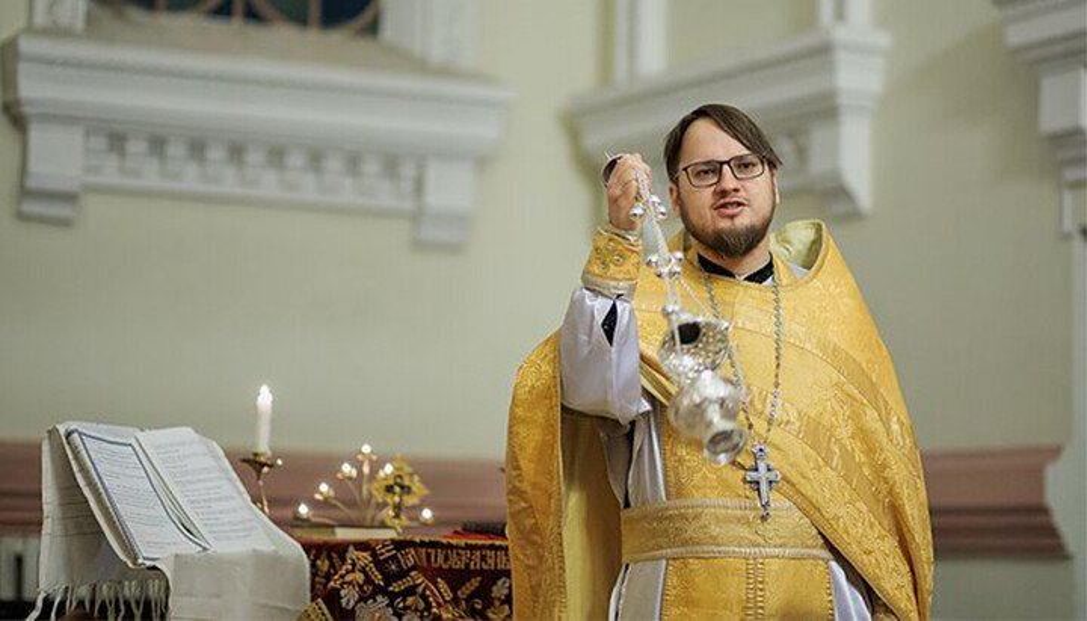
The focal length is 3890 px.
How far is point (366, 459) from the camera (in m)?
10.758
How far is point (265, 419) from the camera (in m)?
10.391
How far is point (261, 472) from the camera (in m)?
10.312
